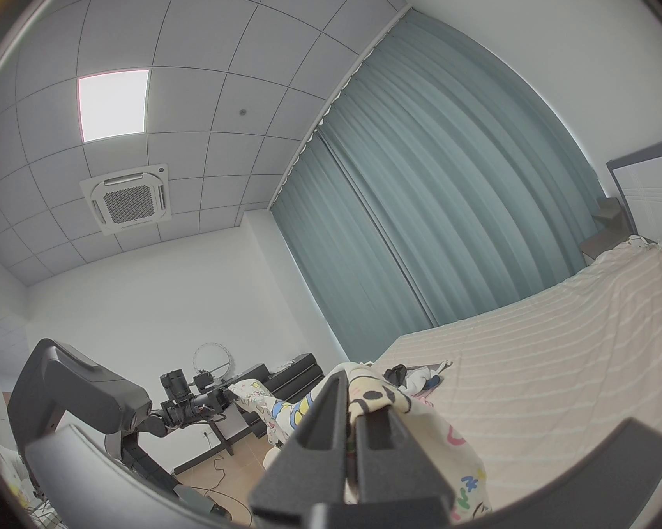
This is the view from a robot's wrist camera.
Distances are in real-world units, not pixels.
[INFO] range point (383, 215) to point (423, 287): 78.4 cm
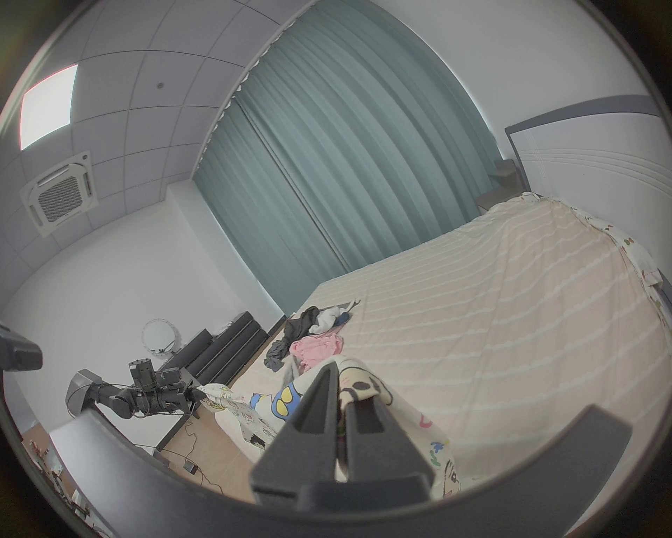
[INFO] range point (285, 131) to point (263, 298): 235.3 cm
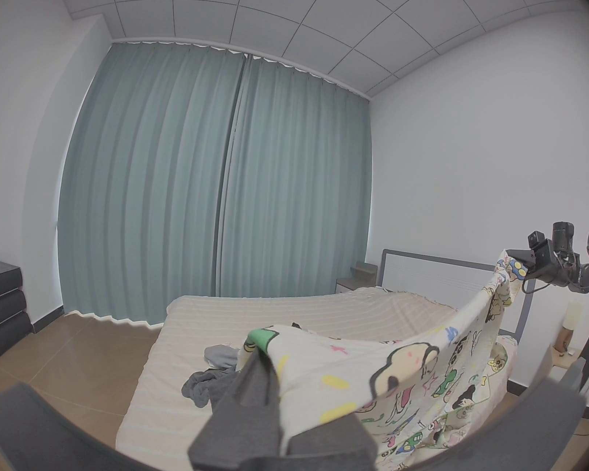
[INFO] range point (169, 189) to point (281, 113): 134.5 cm
